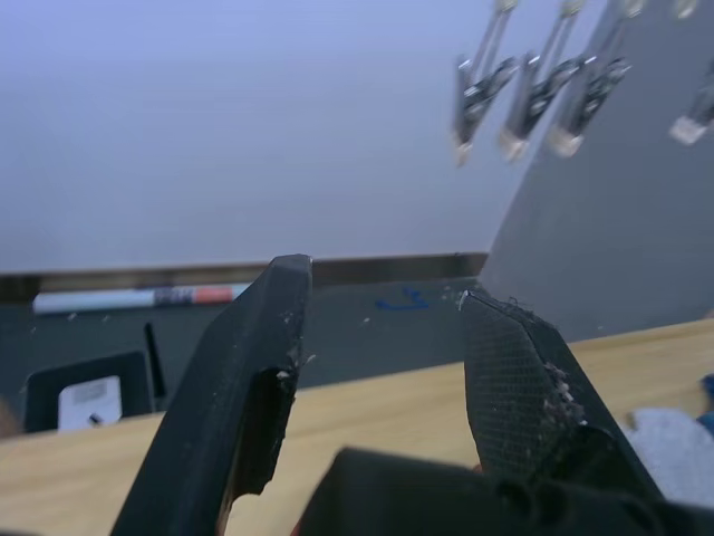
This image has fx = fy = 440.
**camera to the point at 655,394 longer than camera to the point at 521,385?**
yes

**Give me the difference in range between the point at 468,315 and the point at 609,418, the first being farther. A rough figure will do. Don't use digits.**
thirty-six millimetres

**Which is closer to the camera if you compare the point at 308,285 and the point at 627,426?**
the point at 308,285

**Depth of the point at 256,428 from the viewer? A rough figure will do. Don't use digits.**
sixty-five millimetres

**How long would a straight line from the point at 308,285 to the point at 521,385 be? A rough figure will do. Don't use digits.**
forty millimetres

